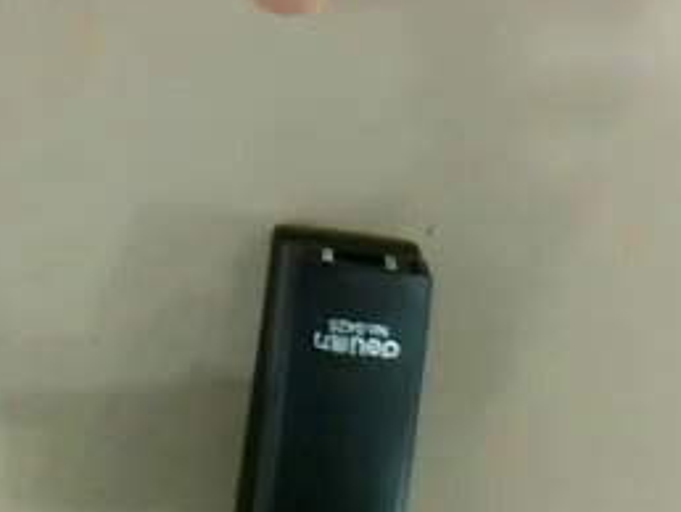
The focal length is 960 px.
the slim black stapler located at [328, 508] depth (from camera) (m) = 0.176
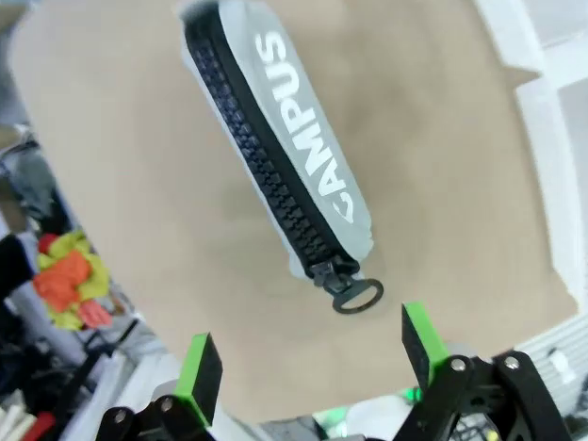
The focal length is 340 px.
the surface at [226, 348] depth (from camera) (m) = 0.366
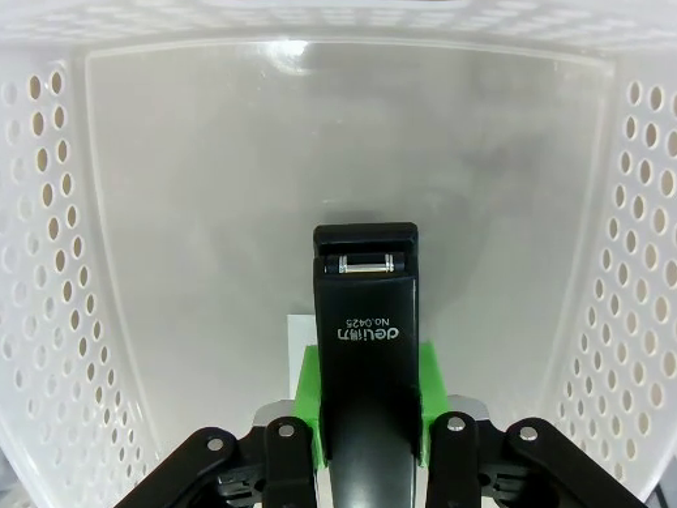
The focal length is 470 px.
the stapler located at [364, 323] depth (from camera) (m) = 0.129
